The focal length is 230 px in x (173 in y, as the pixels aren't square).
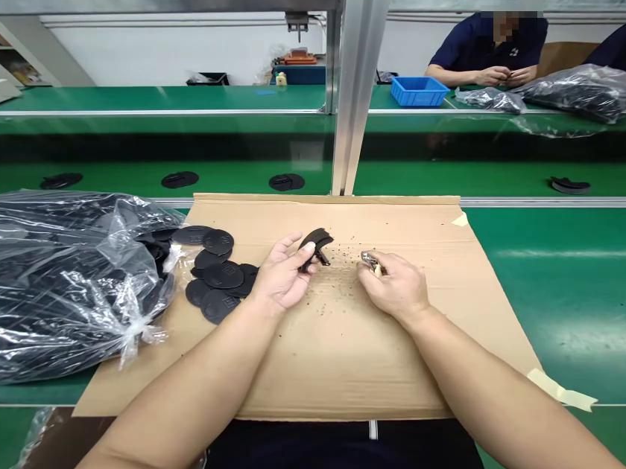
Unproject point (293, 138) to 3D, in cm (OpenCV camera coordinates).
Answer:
(-12.7, -84.2, 149.4)

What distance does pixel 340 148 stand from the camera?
14.01 inches

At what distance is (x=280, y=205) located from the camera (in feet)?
1.608

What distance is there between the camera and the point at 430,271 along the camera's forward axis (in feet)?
1.365

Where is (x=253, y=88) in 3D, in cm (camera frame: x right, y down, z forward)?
(-62.3, -201.0, 230.7)

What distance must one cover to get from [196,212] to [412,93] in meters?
0.983

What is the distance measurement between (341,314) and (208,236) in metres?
0.296

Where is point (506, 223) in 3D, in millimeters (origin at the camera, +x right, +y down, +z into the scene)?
(384, -29, 456)

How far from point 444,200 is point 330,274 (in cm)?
31.1

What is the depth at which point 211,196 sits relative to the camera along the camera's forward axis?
49.7 centimetres

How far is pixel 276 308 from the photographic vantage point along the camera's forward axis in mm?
295

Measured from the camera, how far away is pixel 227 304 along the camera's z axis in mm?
358

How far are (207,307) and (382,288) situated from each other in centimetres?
24.9

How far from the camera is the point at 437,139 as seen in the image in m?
1.503

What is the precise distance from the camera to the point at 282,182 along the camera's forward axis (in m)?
0.551

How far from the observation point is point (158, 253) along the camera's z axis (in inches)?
15.52
